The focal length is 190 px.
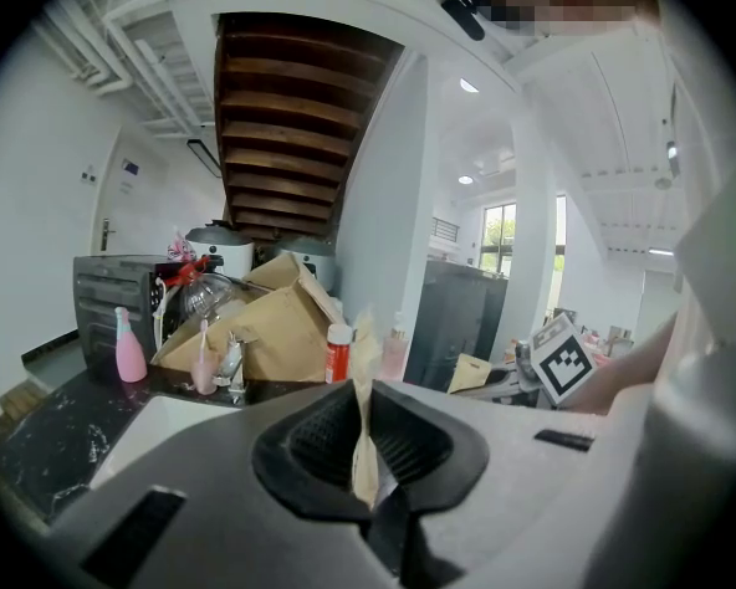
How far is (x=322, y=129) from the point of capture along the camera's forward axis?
128.2cm

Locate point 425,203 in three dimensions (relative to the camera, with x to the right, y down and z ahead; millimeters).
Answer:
(271, -426, 802)

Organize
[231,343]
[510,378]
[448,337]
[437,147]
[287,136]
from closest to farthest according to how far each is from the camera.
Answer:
[510,378]
[231,343]
[437,147]
[448,337]
[287,136]

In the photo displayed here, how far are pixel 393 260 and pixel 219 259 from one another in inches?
46.01

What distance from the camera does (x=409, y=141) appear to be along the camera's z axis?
0.88 m

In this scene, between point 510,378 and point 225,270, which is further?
point 225,270

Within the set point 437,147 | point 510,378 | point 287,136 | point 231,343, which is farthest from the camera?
point 287,136

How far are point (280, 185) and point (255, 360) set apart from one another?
74.71 inches

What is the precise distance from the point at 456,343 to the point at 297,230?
7.059 feet

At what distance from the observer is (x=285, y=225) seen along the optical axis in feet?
7.03

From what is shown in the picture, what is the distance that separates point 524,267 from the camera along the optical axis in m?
1.04

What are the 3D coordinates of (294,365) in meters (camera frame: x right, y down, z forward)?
(-0.217, 0.212, 0.511)

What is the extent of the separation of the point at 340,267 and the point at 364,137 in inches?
60.14

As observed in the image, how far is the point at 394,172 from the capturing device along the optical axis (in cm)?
103.7

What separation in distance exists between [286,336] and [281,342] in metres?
0.03

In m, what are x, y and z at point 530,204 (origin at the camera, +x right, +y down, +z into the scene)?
(1.118, -0.615, 0.977)

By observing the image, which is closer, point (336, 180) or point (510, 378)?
point (510, 378)

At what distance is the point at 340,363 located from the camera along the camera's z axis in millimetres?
444

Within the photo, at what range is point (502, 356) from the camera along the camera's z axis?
3.746 feet

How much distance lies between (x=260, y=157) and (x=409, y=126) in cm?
137.6

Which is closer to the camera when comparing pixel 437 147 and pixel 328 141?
pixel 437 147

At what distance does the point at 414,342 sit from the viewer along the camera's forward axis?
108.7 centimetres

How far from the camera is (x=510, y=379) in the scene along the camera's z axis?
20.9 centimetres
